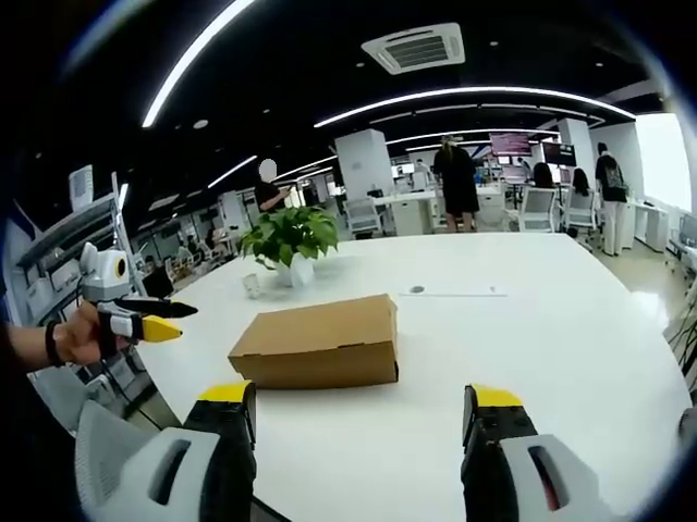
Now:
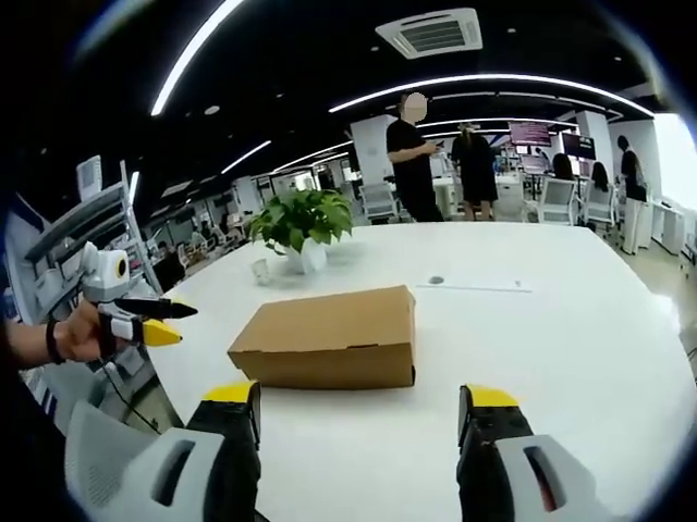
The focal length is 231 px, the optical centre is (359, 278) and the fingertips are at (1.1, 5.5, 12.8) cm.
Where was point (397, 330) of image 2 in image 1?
[381, 332]
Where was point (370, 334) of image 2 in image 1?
[357, 335]
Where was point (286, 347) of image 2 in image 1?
[282, 350]
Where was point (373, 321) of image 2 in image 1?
[359, 324]
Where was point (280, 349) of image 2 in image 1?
[277, 352]
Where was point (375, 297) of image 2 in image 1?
[360, 305]
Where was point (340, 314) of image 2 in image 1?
[330, 320]
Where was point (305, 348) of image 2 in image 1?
[300, 350]
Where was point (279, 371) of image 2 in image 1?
[274, 373]
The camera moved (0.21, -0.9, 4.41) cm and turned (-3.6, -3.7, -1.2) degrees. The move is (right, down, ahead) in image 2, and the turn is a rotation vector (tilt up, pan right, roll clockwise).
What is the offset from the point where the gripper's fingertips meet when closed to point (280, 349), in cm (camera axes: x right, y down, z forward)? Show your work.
Same point in image 1: (277, 352)
Lens distortion: too large to triangulate
Depth ≈ 31.1 cm
Right of the camera ≈ -11.4 cm
Down from the camera ≈ 10.3 cm
Offset = (right, down, depth) - fingertips = (-11.4, 10.3, 31.1) - (1.1, 5.5, 12.8) = (-12.5, 4.8, 18.3) cm
Between the fingers? no
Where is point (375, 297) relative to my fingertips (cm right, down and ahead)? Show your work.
Same point in image 1: (360, 305)
Lens distortion: small
Corrected for the turn = (360, 305) rotated by (3.6, 3.7, 1.2) degrees = (374, 291)
Shift in y = 291 - 297 = -6 px, too small to triangulate
Depth ≈ 39.0 cm
Right of the camera = (x - centre x) * depth / focal length = (375 - 359) * 39.0 / 231 = 2.7 cm
Down from the camera = (y - centre y) * depth / focal length = (297 - 278) * 39.0 / 231 = 3.2 cm
Offset = (right, down, depth) - fingertips = (2.7, 3.2, 39.0) - (1.1, 5.5, 12.8) = (1.6, -2.3, 26.2) cm
Between the fingers? no
